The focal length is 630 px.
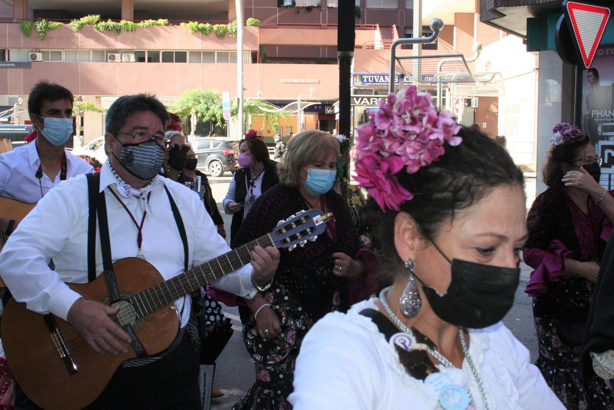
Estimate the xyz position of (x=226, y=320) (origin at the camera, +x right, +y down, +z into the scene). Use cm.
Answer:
(-57, 82, 450)

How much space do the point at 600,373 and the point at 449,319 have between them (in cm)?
143

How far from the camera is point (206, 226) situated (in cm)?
314

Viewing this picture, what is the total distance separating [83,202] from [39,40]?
1688 inches

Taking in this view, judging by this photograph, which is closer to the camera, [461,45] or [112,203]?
[112,203]

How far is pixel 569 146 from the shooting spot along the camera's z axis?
4.18 m

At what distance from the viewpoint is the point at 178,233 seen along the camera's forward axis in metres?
3.00

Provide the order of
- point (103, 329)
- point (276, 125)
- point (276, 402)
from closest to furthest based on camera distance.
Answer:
point (103, 329) < point (276, 402) < point (276, 125)

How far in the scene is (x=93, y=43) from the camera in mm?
40941

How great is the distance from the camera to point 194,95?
39.7 m

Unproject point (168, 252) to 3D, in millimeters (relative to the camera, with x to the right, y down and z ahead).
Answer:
(-651, 222, 2955)

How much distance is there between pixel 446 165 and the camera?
161cm

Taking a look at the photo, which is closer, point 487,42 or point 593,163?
point 593,163

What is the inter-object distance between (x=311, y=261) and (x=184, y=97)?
37.8 m

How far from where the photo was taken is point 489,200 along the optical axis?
5.18 feet

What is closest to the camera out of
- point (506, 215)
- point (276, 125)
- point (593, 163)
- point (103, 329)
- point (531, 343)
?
point (506, 215)

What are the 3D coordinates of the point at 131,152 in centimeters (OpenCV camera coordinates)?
(-83, -25, 298)

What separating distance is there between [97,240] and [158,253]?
0.28 m

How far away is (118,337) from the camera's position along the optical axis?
2.74m

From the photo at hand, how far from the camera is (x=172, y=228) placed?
299 cm

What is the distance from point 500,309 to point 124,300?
1.83 m

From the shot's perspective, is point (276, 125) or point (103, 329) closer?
point (103, 329)

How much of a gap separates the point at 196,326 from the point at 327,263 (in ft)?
2.99
